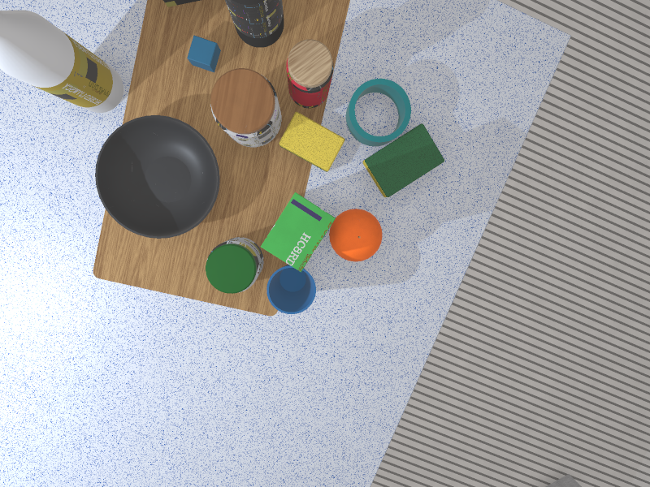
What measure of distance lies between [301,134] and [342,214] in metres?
0.14

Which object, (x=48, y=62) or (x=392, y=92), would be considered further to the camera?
(x=392, y=92)

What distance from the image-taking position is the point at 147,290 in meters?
0.72

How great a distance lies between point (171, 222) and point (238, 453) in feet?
1.31

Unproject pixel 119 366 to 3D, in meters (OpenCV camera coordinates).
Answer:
(-0.334, 0.200, 0.730)

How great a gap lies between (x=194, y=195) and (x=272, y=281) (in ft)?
0.63

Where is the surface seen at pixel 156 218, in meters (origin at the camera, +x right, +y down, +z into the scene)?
(-0.262, -0.039, 0.698)

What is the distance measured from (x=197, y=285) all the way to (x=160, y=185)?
0.17 m

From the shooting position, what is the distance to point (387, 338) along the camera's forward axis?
74.8 centimetres

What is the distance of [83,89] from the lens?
591mm

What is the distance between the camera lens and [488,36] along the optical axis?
714 millimetres

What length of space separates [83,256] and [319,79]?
0.46 m

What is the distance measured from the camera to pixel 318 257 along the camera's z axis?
731 mm

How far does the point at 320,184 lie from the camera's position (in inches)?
28.37

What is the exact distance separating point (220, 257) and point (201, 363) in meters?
0.22

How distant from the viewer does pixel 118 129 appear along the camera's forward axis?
64.5 cm

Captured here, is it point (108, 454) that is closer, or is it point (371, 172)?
point (371, 172)

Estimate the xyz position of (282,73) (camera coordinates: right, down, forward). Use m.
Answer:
(-0.067, -0.267, 0.703)

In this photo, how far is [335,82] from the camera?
0.71 m

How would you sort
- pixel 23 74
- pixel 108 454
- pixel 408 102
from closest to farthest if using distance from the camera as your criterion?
pixel 23 74 → pixel 408 102 → pixel 108 454

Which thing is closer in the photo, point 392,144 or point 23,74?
point 23,74

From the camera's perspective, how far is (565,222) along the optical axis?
1.44 meters

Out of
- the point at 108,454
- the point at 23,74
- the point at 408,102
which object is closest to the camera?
the point at 23,74
